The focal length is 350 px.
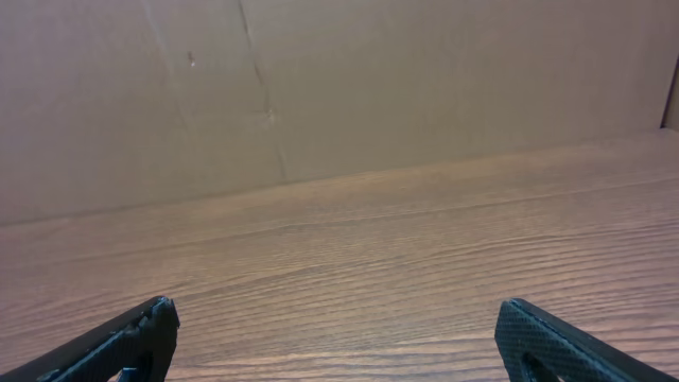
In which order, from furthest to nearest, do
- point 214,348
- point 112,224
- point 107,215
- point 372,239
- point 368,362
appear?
point 107,215 > point 112,224 > point 372,239 > point 214,348 > point 368,362

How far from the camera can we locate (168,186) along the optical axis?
0.65 metres

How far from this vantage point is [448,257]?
38.6 cm

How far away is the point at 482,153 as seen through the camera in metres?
0.62

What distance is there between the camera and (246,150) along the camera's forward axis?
617 millimetres

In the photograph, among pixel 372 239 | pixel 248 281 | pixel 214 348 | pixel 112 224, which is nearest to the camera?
pixel 214 348

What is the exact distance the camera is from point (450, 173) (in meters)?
0.58

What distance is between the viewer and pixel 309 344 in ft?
1.02

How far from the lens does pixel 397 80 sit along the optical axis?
0.56 meters

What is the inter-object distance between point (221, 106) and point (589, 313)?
1.838 feet

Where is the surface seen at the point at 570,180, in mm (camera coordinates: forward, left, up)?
(491, -336, 12)

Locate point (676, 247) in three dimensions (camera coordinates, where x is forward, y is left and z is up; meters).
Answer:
(0.342, -0.340, -0.058)

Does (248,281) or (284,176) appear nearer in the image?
(248,281)

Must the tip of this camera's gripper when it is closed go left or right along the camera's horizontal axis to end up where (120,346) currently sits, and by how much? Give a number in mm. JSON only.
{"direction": "left", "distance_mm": 45}

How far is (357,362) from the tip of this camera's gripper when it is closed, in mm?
223

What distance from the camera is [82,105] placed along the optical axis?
0.58m

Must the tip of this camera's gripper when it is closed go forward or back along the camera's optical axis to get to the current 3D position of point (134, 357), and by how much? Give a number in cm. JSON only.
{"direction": "back", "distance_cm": 1.8}

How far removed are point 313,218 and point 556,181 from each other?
0.36 m

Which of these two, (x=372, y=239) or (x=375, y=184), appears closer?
(x=372, y=239)

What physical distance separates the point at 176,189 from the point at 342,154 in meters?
0.32

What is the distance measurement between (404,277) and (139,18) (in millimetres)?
537

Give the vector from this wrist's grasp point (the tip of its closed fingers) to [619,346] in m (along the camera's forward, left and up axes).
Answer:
(0.167, -0.217, -0.085)

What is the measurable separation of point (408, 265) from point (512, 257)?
0.11m

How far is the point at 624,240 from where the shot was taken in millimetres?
363

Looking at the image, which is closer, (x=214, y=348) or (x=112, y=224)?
(x=214, y=348)

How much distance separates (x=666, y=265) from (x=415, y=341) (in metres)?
0.25

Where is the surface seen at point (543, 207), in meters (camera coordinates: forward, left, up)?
(0.442, -0.268, -0.023)
